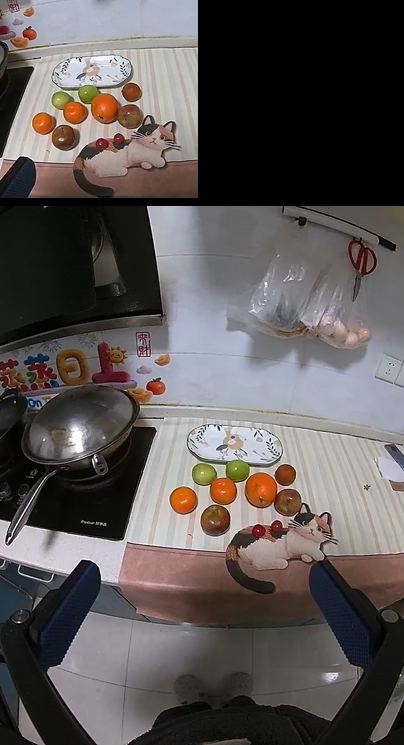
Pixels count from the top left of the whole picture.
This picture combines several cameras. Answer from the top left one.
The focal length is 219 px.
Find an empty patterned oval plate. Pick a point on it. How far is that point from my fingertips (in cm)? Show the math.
Where the fingertips would meet: at (127, 156), depth ≈ 12.9 cm
Empty patterned oval plate: at (59, 69), depth ≈ 76.7 cm
Forward = object depth − fingertip depth = 76.7 − 12.9 = 63.8 cm
Right of the fingertips ≈ -23.9 cm
Down from the fingertips ≈ -13.2 cm
Total distance = √(forward² + right² + down²) = √(63.8² + (-23.9)² + (-13.2)²) = 69.4 cm
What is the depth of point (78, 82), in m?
0.733
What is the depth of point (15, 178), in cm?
8.9
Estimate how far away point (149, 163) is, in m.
0.525
